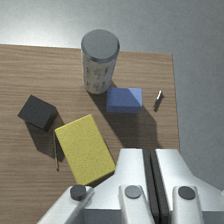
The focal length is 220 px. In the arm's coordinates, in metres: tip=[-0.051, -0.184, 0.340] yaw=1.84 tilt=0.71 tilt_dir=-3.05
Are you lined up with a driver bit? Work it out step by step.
Driver bit: at (55, 148)
Spot straight below the gripper: (102, 168)
Gap right in the picture ≈ -0.079 m
Gap up in the picture ≈ 0.032 m
Picture right, in the arm's axes = (cos(yaw), sin(yaw)) = (cos(1.84), sin(1.84)) = (-0.266, 0.964)
Picture up, in the arm's axes = (-sin(yaw), cos(yaw)) = (-0.964, -0.266)
Move = gap right × picture right + gap up × picture up = -0.079 × (-0.266, 0.964) + 0.032 × (-0.964, -0.266) = (-0.010, -0.085) m
New position = tip + move = (-0.051, -0.184) + (-0.010, -0.085) = (-0.061, -0.269) m
Length of the move = √((-0.010)² + (-0.085)²) = 0.086 m
Lined up (within 0.02 m)? 0.086 ≥ 0.02, so no
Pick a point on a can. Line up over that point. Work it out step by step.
Can: at (98, 59)
Spot straight below the gripper: (102, 168)
Gap right in the picture ≈ -0.016 m
Gap up in the picture ≈ 0.137 m
Picture right, in the arm's axes = (cos(yaw), sin(yaw)) = (cos(1.84), sin(1.84)) = (-0.266, 0.964)
Picture up, in the arm's axes = (-sin(yaw), cos(yaw)) = (-0.964, -0.266)
Move = gap right × picture right + gap up × picture up = -0.016 × (-0.266, 0.964) + 0.137 × (-0.964, -0.266) = (-0.128, -0.052) m
New position = tip + move = (-0.051, -0.184) + (-0.128, -0.052) = (-0.179, -0.236) m
Length of the move = √((-0.128)² + (-0.052)²) = 0.138 m
Lined up to begin with (within 0.02 m)? 0.138 ≥ 0.02, so no
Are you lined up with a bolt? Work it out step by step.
Bolt: at (158, 99)
Spot straight below the gripper: (102, 168)
Gap right in the picture ≈ 0.104 m
Gap up in the picture ≈ 0.130 m
Picture right, in the arm's axes = (cos(yaw), sin(yaw)) = (cos(1.84), sin(1.84)) = (-0.266, 0.964)
Picture up, in the arm's axes = (-sin(yaw), cos(yaw)) = (-0.964, -0.266)
Move = gap right × picture right + gap up × picture up = 0.104 × (-0.266, 0.964) + 0.130 × (-0.964, -0.266) = (-0.153, 0.066) m
New position = tip + move = (-0.051, -0.184) + (-0.153, 0.066) = (-0.204, -0.118) m
Length of the move = √((-0.153)² + 0.066²) = 0.167 m
Lined up (within 0.02 m)? 0.167 ≥ 0.02, so no
